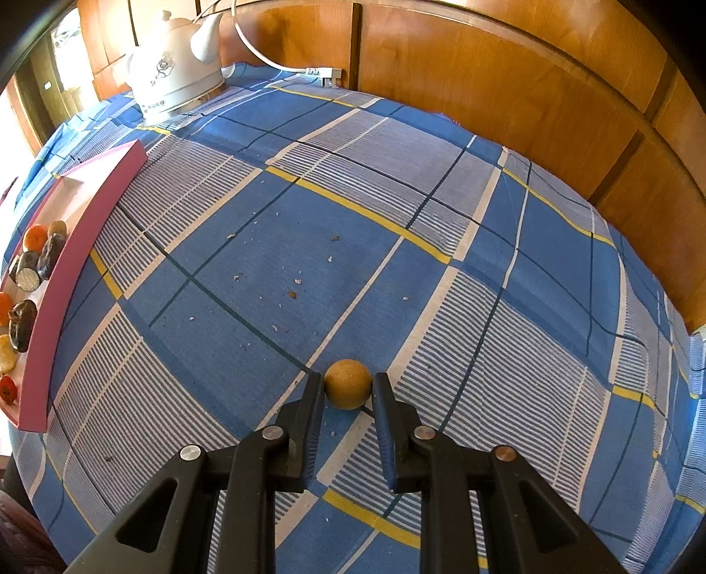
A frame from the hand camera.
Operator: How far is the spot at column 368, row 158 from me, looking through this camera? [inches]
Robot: 8.4 in.
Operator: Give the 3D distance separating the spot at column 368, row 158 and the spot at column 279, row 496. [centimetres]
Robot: 25.2 cm.
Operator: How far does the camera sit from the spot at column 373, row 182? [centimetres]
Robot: 19.9 cm.
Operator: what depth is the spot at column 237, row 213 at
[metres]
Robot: 0.180 m.
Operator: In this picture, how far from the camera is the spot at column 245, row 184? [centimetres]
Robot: 19.3 cm.
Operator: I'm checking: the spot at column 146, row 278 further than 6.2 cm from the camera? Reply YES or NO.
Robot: YES.
